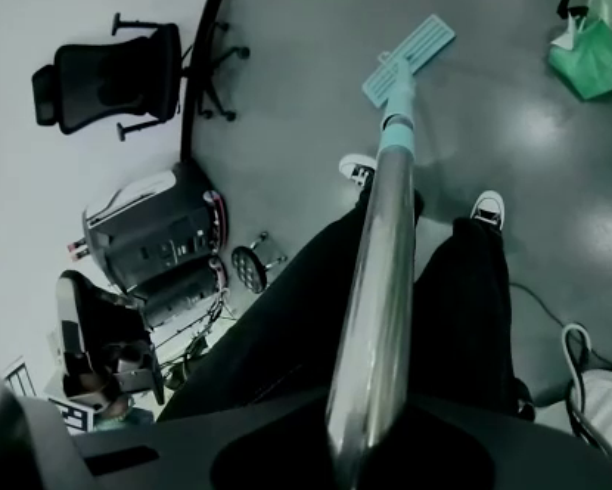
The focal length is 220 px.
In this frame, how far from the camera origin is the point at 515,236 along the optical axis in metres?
0.49

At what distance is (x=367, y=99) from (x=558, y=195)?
27.79 inches

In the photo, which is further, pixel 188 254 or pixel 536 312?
pixel 188 254

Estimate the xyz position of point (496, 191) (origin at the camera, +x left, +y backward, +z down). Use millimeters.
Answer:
(-554, -508, -182)

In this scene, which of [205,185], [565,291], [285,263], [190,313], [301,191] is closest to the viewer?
[565,291]

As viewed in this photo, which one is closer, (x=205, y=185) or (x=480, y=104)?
(x=480, y=104)

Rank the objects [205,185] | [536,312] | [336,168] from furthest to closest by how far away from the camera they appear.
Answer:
[205,185] → [336,168] → [536,312]

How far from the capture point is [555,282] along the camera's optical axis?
0.41 metres

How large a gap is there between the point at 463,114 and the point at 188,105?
1999 millimetres

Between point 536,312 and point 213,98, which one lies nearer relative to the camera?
point 536,312

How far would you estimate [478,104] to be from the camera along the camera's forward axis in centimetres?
47.0

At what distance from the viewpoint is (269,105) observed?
1.11m

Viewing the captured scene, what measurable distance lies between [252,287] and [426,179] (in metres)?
1.24

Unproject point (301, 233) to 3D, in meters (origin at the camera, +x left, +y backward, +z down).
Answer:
(0.027, -1.273, -0.063)

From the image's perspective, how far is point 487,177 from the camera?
51.7 centimetres

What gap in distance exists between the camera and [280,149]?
1156 mm

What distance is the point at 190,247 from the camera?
1863mm

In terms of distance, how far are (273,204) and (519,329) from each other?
1.38m

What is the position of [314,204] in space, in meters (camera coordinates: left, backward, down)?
(-0.040, -1.114, -0.202)

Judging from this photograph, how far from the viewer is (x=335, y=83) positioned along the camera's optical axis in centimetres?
80.4

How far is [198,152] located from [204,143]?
0.17m

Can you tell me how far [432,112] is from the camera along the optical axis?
0.58 m

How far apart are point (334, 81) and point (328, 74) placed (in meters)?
0.05
